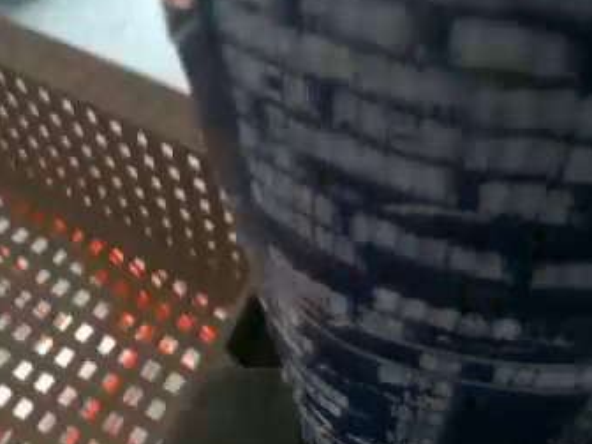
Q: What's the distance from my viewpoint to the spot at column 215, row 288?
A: 25.1cm
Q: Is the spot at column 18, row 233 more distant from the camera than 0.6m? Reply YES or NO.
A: NO
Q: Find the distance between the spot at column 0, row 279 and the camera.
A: 27.3cm
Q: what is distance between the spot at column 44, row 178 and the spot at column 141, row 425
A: 11.9cm
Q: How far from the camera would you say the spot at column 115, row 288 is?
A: 26.3cm
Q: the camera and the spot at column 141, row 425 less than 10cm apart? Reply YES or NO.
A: NO
